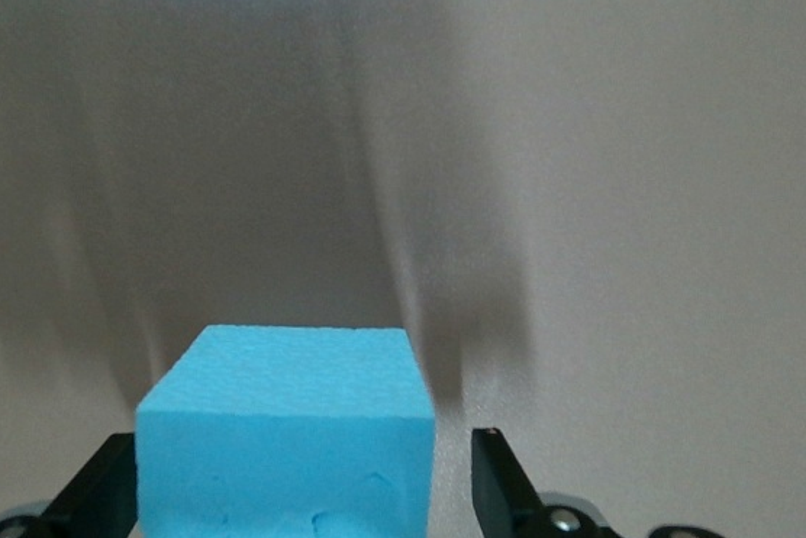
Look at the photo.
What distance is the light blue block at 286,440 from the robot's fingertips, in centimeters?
Approximately 6.1 cm.

